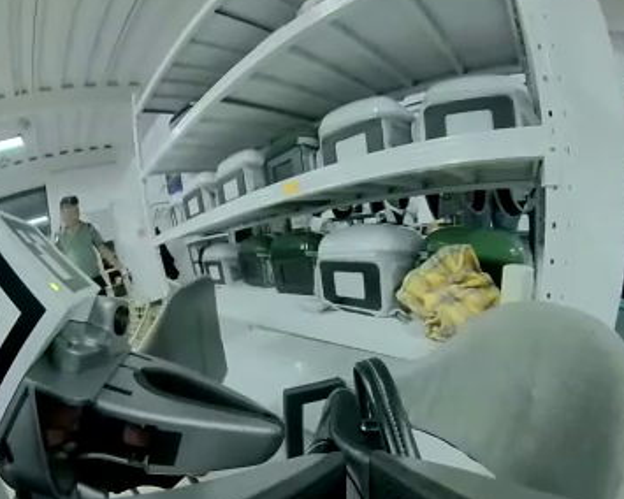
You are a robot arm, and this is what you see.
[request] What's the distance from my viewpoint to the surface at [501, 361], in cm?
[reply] 28.9 centimeters
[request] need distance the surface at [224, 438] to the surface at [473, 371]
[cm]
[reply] 36.9 centimeters
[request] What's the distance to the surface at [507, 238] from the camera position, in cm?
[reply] 58.7 centimeters
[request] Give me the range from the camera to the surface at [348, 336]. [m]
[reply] 0.699 meters
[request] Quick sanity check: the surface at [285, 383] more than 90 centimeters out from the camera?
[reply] yep
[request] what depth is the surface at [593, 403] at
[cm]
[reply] 14.6 centimeters
